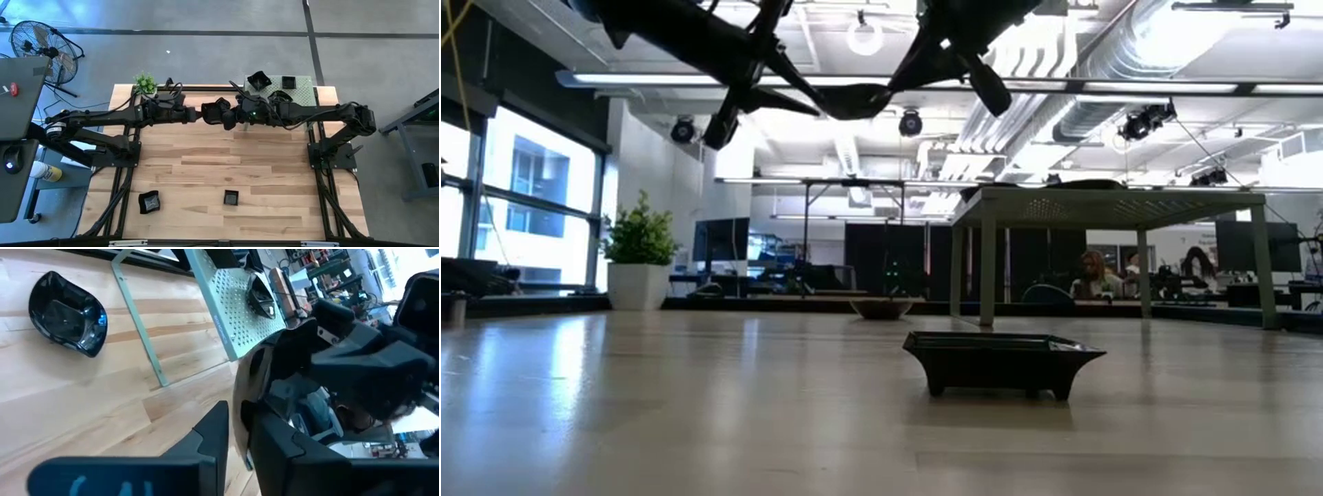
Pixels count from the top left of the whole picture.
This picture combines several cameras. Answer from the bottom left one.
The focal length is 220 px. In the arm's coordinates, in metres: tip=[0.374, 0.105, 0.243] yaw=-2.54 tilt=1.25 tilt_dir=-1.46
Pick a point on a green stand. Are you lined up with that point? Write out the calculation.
Green stand: pixel (236, 307)
Spot straight below the gripper: (41, 475)
Offset right in the image: about 0.104 m
Offset up in the image: about 0.243 m
Image right, in the arm's axes = (cos(yaw), sin(yaw)) = (cos(-2.54), sin(-2.54)) = (-0.824, -0.566)
Image up, in the arm's axes = (-sin(yaw), cos(yaw)) = (0.566, -0.824)
Move = offset right * image right + offset up * image up = 0.104 * (-0.824, -0.566) + 0.243 * (0.566, -0.824) = (0.052, -0.259) m
Goal = tip + move = (0.374, 0.105) + (0.052, -0.259) = (0.426, -0.154) m
Length of the move = sqrt(0.052^2 + (-0.259)^2) = 0.264 m
Lined up (within 0.02 m)? 0.264 >= 0.02, so no
